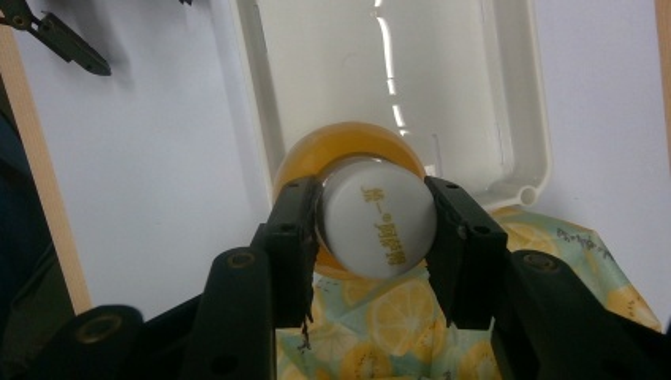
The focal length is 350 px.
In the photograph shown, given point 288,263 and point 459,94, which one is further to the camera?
point 459,94

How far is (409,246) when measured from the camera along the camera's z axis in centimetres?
9.0

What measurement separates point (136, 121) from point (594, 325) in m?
0.272

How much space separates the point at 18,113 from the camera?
9.20 inches

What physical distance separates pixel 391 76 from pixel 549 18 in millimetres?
145

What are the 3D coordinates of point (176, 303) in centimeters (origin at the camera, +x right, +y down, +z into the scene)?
(-11.9, 8.6, 25.8)

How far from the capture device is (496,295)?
0.256 feet

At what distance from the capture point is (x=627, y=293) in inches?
8.71

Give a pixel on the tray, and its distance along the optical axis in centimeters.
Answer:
(519,95), 26.1 centimeters

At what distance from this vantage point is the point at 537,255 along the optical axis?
0.073 m

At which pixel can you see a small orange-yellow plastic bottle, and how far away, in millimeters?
[379, 217], 89 millimeters

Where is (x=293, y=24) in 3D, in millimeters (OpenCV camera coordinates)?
(-30, -120, 250)

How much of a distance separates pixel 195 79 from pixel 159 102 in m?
0.030

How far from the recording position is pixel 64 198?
0.789ft

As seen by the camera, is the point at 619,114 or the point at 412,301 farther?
the point at 619,114

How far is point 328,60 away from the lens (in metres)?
0.256

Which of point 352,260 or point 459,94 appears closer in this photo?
point 352,260

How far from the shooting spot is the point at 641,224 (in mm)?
309

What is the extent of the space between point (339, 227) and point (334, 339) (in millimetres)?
209
